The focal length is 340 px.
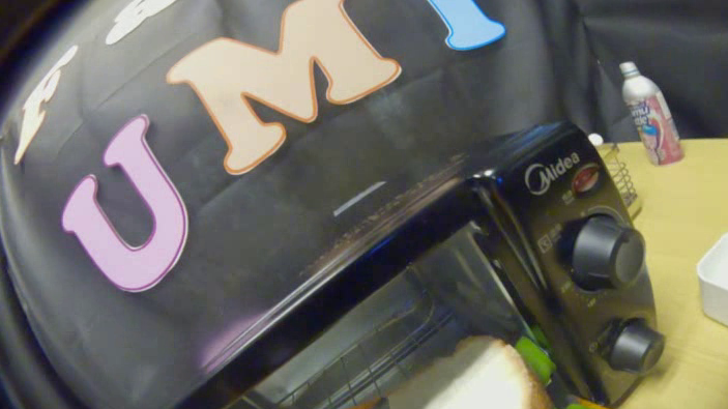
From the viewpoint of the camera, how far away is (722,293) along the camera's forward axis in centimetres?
11.2

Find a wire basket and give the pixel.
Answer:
[624, 174]

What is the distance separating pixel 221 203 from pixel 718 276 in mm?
646

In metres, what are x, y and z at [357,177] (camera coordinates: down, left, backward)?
(-0.054, 0.013, -0.595)

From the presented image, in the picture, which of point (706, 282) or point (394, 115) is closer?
point (706, 282)

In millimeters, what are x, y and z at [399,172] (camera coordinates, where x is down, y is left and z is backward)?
(-66, -61, -610)

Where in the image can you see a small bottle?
(650, 114)

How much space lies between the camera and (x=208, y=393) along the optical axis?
8.7 cm

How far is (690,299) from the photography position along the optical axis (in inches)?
6.28

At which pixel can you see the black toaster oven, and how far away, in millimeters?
(388, 236), 99 millimeters

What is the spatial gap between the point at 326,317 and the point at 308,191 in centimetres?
49.5

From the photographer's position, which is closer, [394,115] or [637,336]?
[637,336]

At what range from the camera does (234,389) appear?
0.089 m

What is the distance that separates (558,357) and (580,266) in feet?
0.156

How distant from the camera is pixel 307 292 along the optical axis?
0.096 m

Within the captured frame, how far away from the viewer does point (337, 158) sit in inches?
23.15

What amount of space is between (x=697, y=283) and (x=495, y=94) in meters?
0.583

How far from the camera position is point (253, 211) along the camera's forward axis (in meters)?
0.560

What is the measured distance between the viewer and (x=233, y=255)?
21.81 inches
